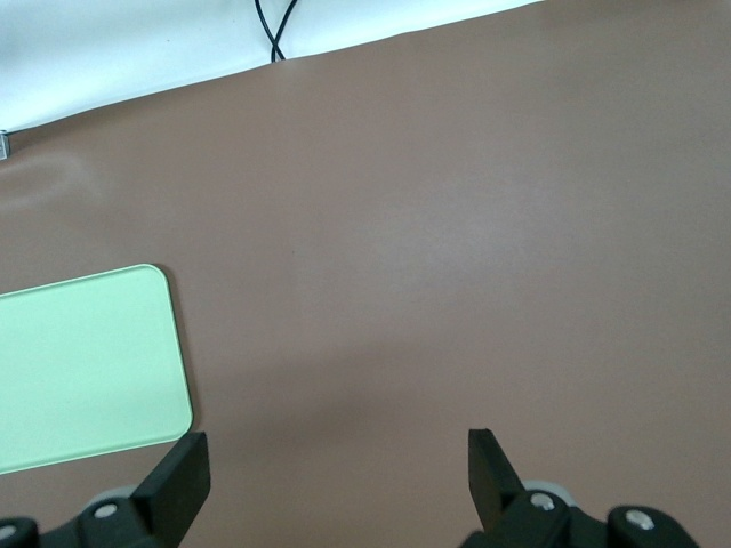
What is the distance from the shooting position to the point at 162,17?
663 millimetres

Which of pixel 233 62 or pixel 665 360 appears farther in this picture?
pixel 233 62

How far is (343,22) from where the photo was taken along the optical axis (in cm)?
65.3

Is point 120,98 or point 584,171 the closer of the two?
point 584,171

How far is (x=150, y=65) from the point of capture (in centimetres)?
67.3

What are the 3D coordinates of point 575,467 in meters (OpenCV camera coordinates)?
(0.292, 0.271, 0.619)

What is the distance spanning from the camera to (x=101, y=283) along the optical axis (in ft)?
2.187

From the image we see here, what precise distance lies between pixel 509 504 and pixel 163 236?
665 millimetres

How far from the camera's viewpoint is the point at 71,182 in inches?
26.73

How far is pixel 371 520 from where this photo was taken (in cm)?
63.8

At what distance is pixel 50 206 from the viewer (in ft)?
2.233

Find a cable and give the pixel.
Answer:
(274, 41)

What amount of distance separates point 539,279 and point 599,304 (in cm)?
9.0

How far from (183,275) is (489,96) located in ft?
1.717

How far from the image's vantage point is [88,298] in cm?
66.7

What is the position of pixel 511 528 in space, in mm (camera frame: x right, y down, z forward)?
(31, 55, 95)

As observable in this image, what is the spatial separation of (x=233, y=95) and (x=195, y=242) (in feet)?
0.753
